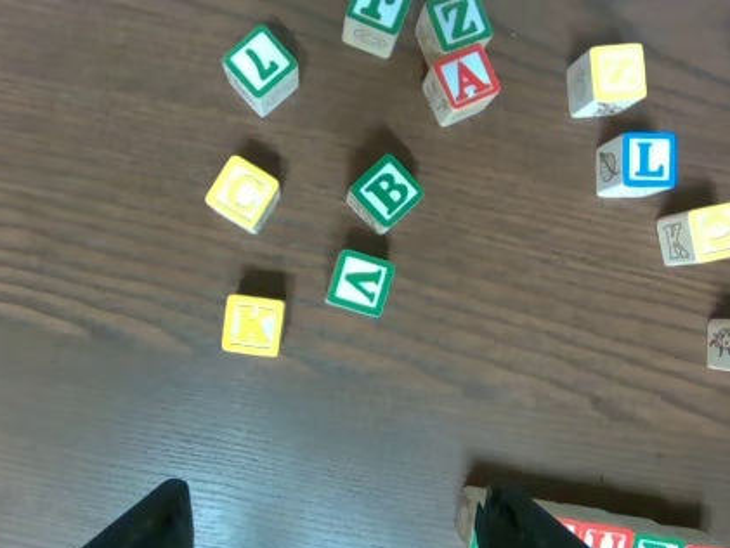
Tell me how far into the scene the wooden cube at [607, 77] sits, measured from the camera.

30.6 cm

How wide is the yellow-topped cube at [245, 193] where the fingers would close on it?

3.3 cm

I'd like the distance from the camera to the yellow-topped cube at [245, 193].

29.9 cm

